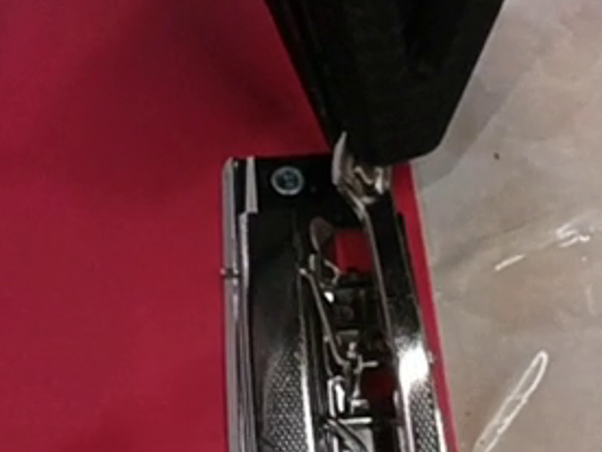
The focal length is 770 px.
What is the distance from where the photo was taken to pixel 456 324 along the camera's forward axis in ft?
0.398

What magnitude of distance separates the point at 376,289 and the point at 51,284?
56 millimetres

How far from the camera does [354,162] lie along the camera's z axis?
0.124m

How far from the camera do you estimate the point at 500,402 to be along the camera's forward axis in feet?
0.374

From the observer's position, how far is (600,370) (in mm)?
113

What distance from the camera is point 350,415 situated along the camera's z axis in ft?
0.362

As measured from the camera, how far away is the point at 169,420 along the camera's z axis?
116 millimetres

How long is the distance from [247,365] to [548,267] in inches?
2.03

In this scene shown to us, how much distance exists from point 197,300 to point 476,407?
4.8cm

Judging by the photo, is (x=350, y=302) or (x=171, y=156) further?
(x=171, y=156)

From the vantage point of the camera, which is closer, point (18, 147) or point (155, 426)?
point (155, 426)

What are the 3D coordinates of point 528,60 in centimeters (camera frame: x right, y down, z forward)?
(4.5, -3.2, 14.4)

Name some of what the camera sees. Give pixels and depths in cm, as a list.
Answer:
- metal clip (334, 422): 11.0 cm

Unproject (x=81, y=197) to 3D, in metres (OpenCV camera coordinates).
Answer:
(-0.040, -0.005, 0.138)

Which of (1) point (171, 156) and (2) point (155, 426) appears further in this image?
(1) point (171, 156)

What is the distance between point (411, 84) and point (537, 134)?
3.6 centimetres

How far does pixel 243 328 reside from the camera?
120 millimetres

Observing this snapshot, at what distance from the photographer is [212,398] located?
0.382 feet
